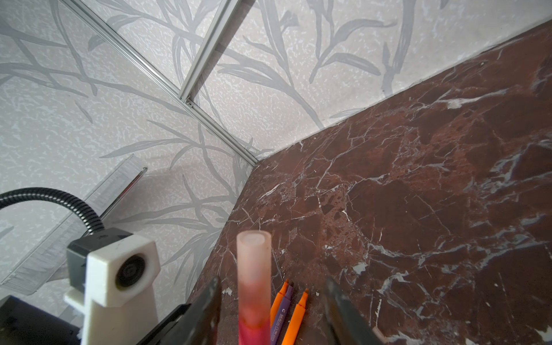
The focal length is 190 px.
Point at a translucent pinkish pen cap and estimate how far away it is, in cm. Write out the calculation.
Pixel: (251, 276)
Edges: (238, 287), (270, 287)
Size in pixels = 270 - 238 = 32 px
Actual size ~ 1.4 cm
Distance from the camera = focal length * actual size / size in pixels = 190 * 1.4 / 32 = 8.3 cm
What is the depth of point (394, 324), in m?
0.217
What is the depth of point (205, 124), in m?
0.829
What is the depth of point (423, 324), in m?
0.200
